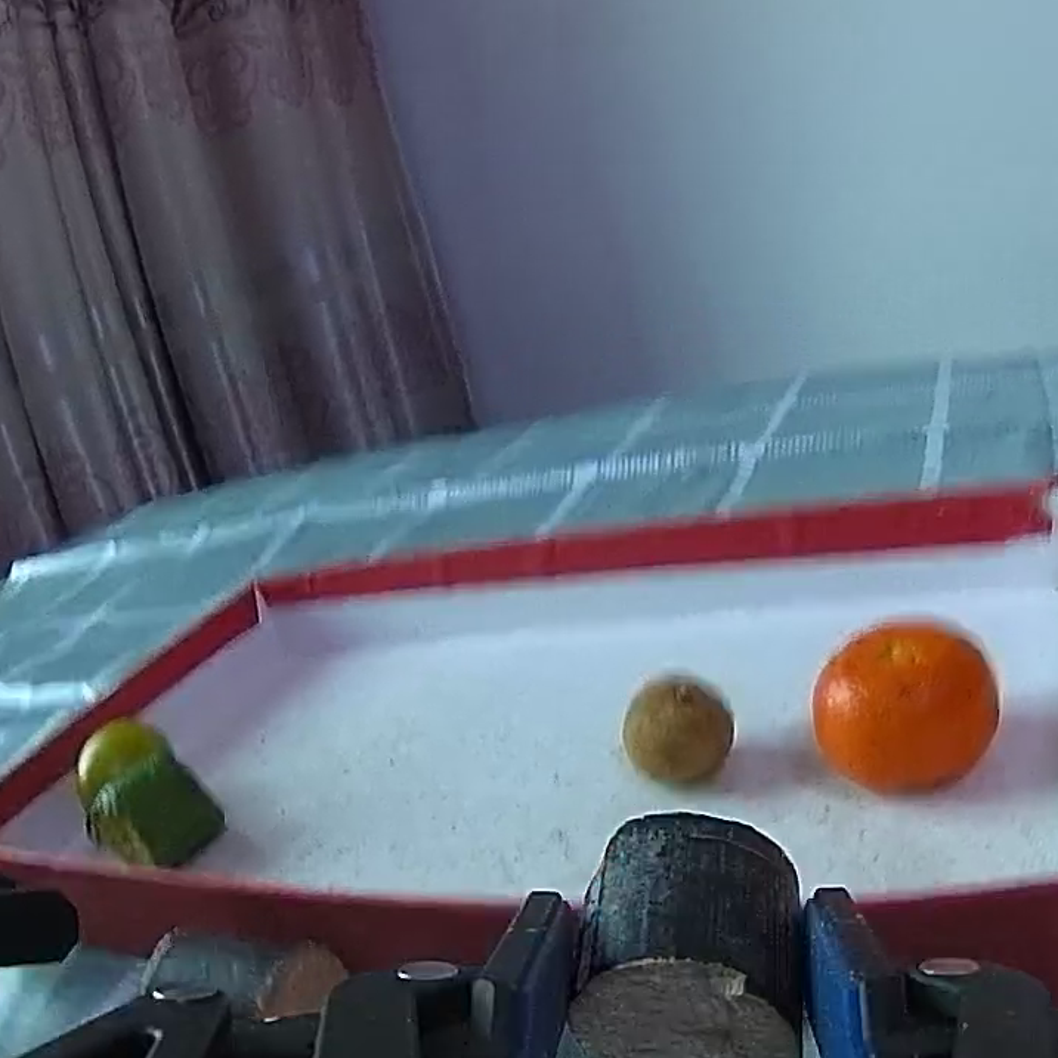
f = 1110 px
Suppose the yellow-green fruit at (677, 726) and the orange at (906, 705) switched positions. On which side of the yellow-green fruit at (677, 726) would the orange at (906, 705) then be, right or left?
left

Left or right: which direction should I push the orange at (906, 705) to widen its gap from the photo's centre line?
right

